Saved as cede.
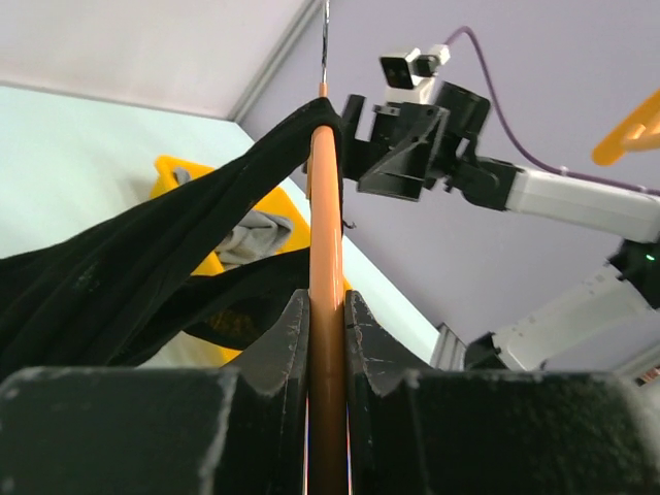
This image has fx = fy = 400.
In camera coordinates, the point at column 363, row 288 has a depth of 80.7 cm.
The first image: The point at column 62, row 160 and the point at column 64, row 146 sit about 3.2 cm from each other.
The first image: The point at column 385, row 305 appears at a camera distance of 82.0 cm.
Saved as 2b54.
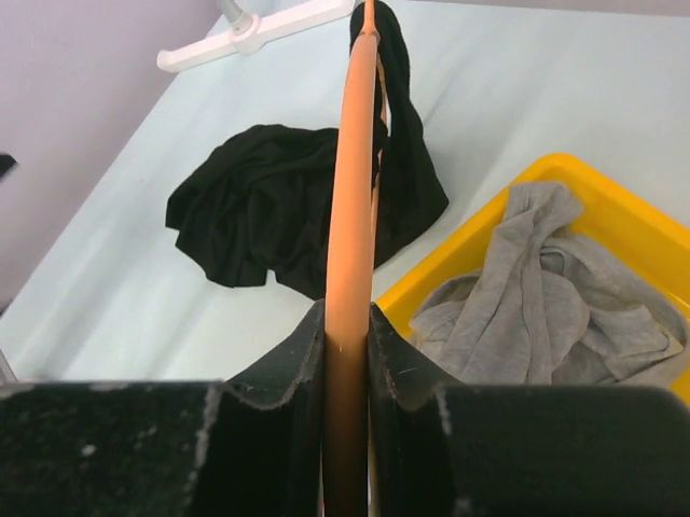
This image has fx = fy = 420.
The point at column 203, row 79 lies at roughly 67.7 cm from the camera.
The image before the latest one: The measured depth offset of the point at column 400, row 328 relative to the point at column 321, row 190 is 62.6 cm.
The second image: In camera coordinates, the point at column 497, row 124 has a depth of 41.1 cm.
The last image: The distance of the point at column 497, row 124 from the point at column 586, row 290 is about 19.4 cm.
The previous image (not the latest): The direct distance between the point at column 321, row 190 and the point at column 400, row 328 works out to 66.5 cm.
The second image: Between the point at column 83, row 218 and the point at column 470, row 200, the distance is 61.1 cm.
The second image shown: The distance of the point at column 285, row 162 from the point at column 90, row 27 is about 48.0 cm.
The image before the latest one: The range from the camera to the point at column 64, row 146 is 51.9 cm.
